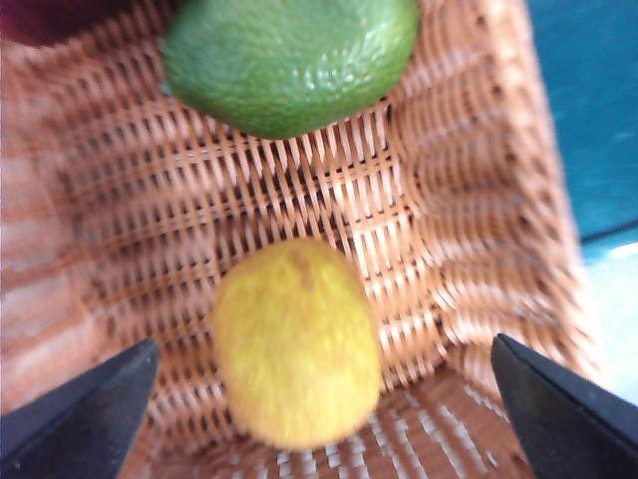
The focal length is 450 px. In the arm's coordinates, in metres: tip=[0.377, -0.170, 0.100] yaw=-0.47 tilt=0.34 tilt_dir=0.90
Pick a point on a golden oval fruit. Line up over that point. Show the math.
Golden oval fruit: at (296, 344)
Going straight down, the gripper lands at: (325, 332)
Error right in the picture ~ -0.008 m
Error up in the picture ~ -0.003 m
Picture right, in the arm's axes = (cos(yaw), sin(yaw)) = (cos(-0.47), sin(-0.47)) = (0.892, -0.453)
Picture up, in the arm's axes = (-sin(yaw), cos(yaw)) = (0.453, 0.892)
Move = error right * picture right + error up * picture up = -0.008 * (0.892, -0.453) + (-0.003) * (0.453, 0.892) = (-0.008, 0.001) m
New position = tip + move = (0.377, -0.170) + (-0.008, 0.001) = (0.369, -0.169) m
Length of the move = sqrt((-0.008)**2 + 0.001**2) = 0.008 m
Already lined up (within 0.02 m)? 0.008 < 0.02, so yes
